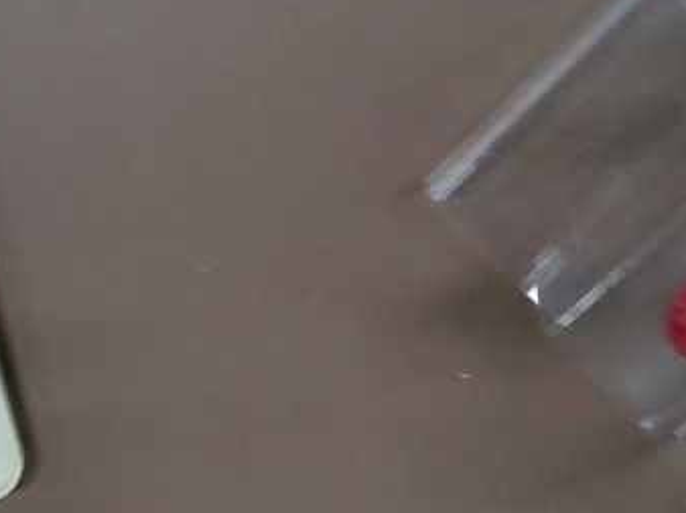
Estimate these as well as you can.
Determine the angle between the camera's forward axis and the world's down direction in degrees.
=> 18°
